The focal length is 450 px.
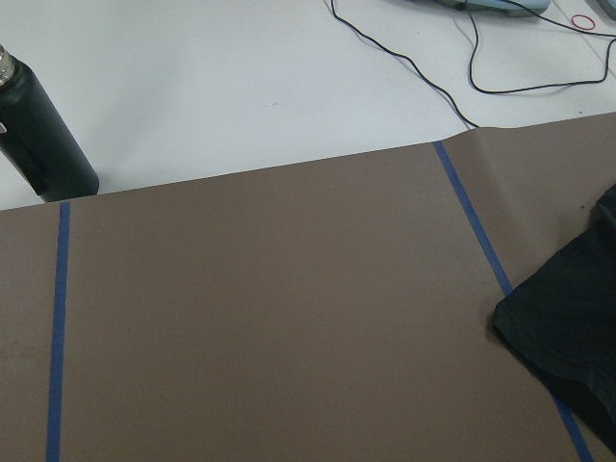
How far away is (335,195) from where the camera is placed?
1.527 feet

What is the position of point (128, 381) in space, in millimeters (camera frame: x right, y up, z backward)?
(-148, -122, -369)

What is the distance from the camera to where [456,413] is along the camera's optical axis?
36.4 cm

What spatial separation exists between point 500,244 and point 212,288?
0.282 m

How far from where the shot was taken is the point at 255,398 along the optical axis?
36.5cm

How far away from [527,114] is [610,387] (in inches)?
17.56

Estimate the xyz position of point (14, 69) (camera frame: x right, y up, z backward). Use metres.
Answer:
(-0.276, 0.154, -0.419)

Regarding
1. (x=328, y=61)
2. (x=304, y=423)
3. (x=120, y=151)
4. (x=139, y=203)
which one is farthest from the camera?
(x=328, y=61)

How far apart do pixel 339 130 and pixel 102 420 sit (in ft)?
1.528

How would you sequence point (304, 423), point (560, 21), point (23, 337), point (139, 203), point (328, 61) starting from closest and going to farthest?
point (304, 423)
point (23, 337)
point (139, 203)
point (328, 61)
point (560, 21)

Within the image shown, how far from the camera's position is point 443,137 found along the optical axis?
64.8 centimetres

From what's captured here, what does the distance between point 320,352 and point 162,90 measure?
1.600 feet

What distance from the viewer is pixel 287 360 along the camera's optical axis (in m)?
0.381

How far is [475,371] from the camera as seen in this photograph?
1.250 feet

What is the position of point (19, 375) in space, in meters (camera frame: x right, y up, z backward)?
(-0.239, -0.118, -0.369)

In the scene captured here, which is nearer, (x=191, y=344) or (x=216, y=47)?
(x=191, y=344)

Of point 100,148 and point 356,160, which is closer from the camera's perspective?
point 356,160

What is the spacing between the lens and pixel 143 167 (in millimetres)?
600

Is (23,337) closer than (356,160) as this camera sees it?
Yes

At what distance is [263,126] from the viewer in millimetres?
645

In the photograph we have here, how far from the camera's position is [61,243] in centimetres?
43.0

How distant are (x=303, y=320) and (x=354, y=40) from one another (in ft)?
1.761

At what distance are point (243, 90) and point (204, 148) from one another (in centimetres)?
12.4
